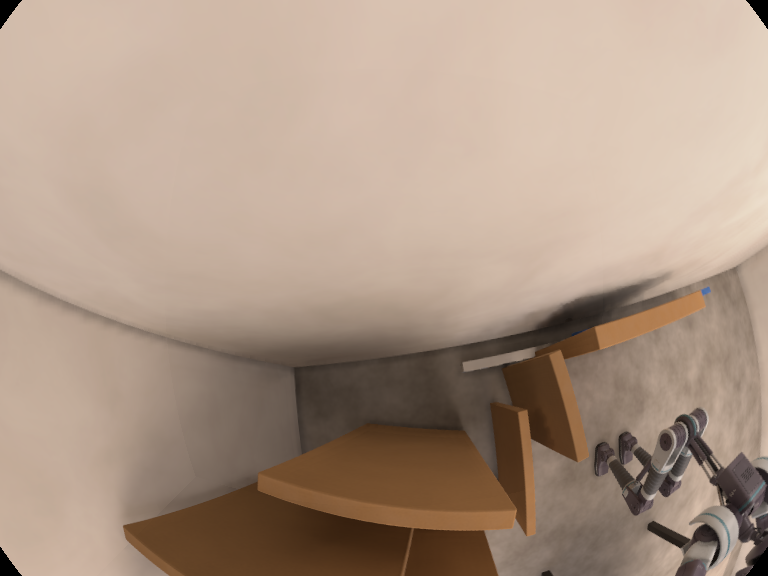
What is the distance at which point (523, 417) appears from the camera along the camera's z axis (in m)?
0.849

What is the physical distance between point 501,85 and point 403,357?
1489mm

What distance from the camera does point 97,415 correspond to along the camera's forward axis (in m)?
0.395

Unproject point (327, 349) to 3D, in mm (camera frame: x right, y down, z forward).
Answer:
(-235, 256, 1126)

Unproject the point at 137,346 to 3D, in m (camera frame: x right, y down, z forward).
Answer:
(-0.753, 0.179, 0.604)

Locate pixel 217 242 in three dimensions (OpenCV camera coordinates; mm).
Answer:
(-219, -60, 319)

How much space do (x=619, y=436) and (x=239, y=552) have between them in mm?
1938

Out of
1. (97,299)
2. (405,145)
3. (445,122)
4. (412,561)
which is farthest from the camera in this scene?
(412,561)

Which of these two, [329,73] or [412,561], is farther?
[412,561]

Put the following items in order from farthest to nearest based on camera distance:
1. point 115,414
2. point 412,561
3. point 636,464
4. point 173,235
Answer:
point 636,464
point 412,561
point 115,414
point 173,235

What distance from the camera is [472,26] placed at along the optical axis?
0.119m

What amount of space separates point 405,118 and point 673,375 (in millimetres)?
2306

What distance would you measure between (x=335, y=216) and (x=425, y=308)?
45.4cm

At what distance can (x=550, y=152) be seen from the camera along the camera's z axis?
0.763ft

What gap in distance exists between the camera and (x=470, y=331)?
1.135m

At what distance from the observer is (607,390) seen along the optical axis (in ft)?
4.023

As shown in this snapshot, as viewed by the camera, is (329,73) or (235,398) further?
(235,398)

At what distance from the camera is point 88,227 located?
212mm

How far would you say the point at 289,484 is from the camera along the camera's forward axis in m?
0.464

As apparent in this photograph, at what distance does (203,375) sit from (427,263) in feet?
3.108

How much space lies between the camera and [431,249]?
416mm

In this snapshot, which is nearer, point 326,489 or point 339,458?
point 326,489

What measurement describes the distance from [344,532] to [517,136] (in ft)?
3.120
